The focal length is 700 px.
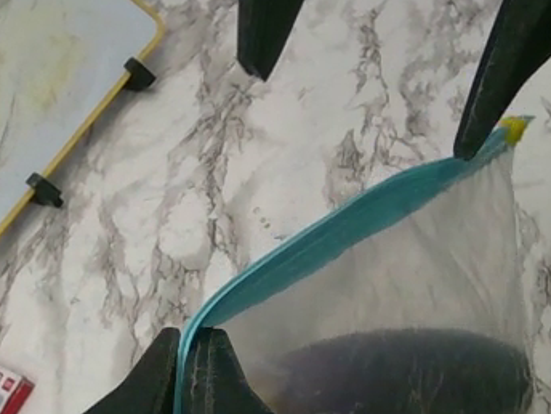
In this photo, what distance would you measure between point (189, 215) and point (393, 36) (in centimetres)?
23.6

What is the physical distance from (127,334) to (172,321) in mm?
37

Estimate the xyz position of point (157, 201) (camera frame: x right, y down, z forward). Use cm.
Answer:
(-10.2, -0.4, 59.2)

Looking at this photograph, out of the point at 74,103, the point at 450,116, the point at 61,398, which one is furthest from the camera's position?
the point at 74,103

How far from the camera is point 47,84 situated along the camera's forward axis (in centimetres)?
63.9

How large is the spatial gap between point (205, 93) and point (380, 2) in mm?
179

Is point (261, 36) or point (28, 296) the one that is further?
point (28, 296)

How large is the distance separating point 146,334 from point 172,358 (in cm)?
40.5

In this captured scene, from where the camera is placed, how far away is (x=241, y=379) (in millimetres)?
109

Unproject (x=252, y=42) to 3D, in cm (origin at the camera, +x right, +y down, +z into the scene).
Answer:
(-0.8, -5.0, 21.6)

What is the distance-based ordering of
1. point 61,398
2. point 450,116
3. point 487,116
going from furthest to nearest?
point 450,116, point 61,398, point 487,116

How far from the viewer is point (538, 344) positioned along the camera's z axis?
42.2cm

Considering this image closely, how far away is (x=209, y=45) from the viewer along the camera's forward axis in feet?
2.285

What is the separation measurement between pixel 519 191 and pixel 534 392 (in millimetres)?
145

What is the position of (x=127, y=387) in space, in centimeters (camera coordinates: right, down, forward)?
(-2.3, 2.8, 10.4)

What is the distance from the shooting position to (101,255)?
0.574 metres

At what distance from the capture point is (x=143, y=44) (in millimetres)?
679

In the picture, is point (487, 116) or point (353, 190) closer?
point (487, 116)

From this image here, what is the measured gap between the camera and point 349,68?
61.5 cm

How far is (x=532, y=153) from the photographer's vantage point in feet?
1.661

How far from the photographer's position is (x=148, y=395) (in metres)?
0.100

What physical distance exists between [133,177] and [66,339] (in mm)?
161

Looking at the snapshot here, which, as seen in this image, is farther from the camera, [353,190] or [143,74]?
[143,74]
